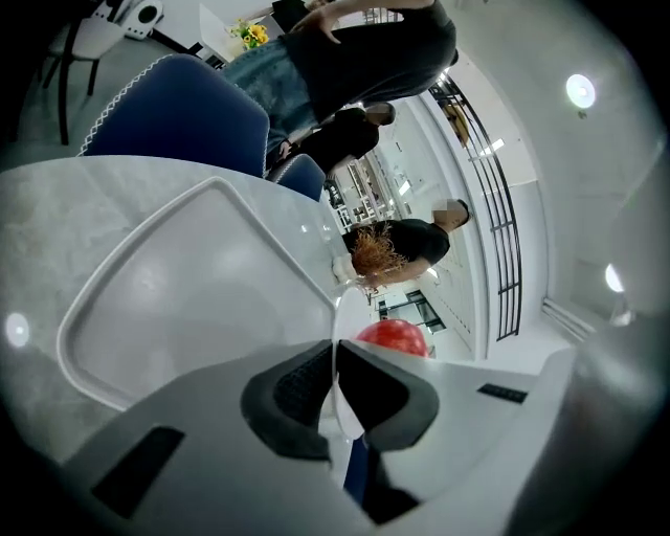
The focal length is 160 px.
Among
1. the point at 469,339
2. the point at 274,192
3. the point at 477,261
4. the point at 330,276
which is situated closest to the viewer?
the point at 274,192

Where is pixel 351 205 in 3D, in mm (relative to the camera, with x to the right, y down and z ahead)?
(268, -929, 2343)

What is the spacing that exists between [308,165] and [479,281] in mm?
3034

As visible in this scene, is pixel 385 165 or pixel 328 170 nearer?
pixel 328 170

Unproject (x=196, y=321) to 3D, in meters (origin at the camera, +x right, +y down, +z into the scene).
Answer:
(-0.121, 0.049, 0.109)

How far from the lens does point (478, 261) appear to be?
79.00 inches

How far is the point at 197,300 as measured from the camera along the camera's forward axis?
0.12 metres

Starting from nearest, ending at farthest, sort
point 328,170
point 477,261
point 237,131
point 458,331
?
point 237,131, point 328,170, point 477,261, point 458,331

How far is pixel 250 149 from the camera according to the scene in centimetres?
28.0

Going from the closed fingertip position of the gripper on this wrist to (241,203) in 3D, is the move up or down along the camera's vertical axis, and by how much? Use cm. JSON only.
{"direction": "up", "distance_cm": 13.9}

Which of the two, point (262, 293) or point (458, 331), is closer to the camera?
point (262, 293)

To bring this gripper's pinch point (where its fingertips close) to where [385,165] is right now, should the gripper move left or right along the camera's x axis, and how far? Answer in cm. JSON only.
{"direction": "right", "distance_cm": 78.9}

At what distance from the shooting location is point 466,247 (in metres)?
2.04

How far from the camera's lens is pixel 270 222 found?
0.29m

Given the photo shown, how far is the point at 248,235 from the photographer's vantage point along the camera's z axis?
20.6 cm

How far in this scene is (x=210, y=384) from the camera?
0.314 ft

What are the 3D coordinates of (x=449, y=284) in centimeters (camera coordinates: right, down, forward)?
(285.3, 45.7, 338.1)

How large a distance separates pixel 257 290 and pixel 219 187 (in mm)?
143

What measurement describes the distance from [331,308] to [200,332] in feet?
0.96

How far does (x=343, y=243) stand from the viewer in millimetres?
939

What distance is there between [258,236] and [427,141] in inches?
112.66

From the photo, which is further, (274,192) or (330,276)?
(330,276)

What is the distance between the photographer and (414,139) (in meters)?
2.29

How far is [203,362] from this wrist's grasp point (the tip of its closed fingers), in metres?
0.12

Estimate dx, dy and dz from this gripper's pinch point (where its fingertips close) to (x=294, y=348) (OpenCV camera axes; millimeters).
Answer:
(-67, 70, 108)

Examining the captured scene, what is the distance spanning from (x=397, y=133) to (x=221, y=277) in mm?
4342
